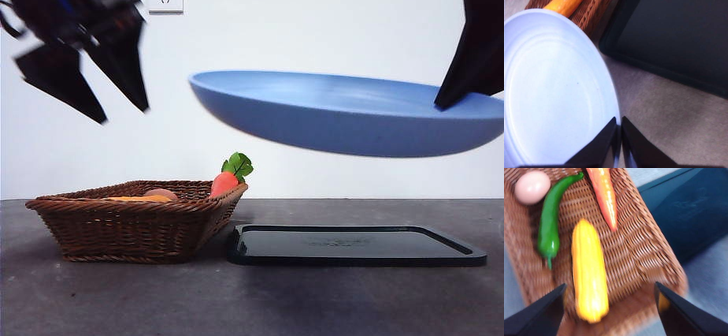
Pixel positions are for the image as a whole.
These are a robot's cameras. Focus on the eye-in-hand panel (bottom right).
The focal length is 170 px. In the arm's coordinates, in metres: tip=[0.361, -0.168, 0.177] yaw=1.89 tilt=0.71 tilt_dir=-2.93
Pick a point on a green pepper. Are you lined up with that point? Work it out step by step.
Green pepper: pixel (550, 223)
Going straight down, the gripper lands at: (605, 296)
Error right in the image: about -0.081 m
Error up in the image: about 0.105 m
Image right, in the arm's axes = (cos(yaw), sin(yaw)) = (cos(1.89), sin(1.89)) = (-0.314, 0.949)
Image up, in the arm's axes = (-sin(yaw), cos(yaw)) = (-0.949, -0.314)
Move = error right * image right + error up * image up = -0.081 * (-0.314, 0.949) + 0.105 * (-0.949, -0.314) = (-0.074, -0.110) m
New position = tip + move = (0.361, -0.168) + (-0.074, -0.110) = (0.287, -0.278) m
Length of the move = sqrt((-0.074)^2 + (-0.110)^2) = 0.133 m
Lined up (within 0.02 m)? 0.133 >= 0.02, so no
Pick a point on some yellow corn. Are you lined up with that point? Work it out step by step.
Yellow corn: pixel (588, 271)
Going straight down, the gripper lands at: (605, 296)
Error right in the image: about -0.023 m
Error up in the image: about 0.032 m
Image right, in the arm's axes = (cos(yaw), sin(yaw)) = (cos(1.89), sin(1.89)) = (-0.314, 0.949)
Image up, in the arm's axes = (-sin(yaw), cos(yaw)) = (-0.949, -0.314)
Move = error right * image right + error up * image up = -0.023 * (-0.314, 0.949) + 0.032 * (-0.949, -0.314) = (-0.023, -0.032) m
New position = tip + move = (0.361, -0.168) + (-0.023, -0.032) = (0.338, -0.200) m
Length of the move = sqrt((-0.023)^2 + (-0.032)^2) = 0.039 m
Lined up (within 0.02 m)? 0.039 >= 0.02, so no
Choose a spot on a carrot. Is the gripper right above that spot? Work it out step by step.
Carrot: pixel (600, 187)
Going straight down, the gripper lands at: (605, 296)
Error right in the image: about -0.008 m
Error up in the image: about 0.167 m
Image right, in the arm's axes = (cos(yaw), sin(yaw)) = (cos(1.89), sin(1.89)) = (-0.314, 0.949)
Image up, in the arm's axes = (-sin(yaw), cos(yaw)) = (-0.949, -0.314)
Move = error right * image right + error up * image up = -0.008 * (-0.314, 0.949) + 0.167 * (-0.949, -0.314) = (-0.156, -0.060) m
New position = tip + move = (0.361, -0.168) + (-0.156, -0.060) = (0.205, -0.228) m
Length of the move = sqrt((-0.156)^2 + (-0.060)^2) = 0.167 m
Lined up (within 0.02 m)? 0.167 >= 0.02, so no
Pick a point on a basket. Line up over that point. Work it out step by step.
Basket: pixel (638, 250)
Going straight down, the gripper lands at: (605, 296)
Error right in the image: about 0.055 m
Error up in the image: about 0.073 m
Image right, in the arm's axes = (cos(yaw), sin(yaw)) = (cos(1.89), sin(1.89)) = (-0.314, 0.949)
Image up, in the arm's axes = (-sin(yaw), cos(yaw)) = (-0.949, -0.314)
Move = error right * image right + error up * image up = 0.055 * (-0.314, 0.949) + 0.073 * (-0.949, -0.314) = (-0.087, 0.029) m
New position = tip + move = (0.361, -0.168) + (-0.087, 0.029) = (0.274, -0.139) m
Length of the move = sqrt((-0.087)^2 + 0.029^2) = 0.092 m
Lined up to begin with (within 0.02 m)? 0.092 >= 0.02, so no
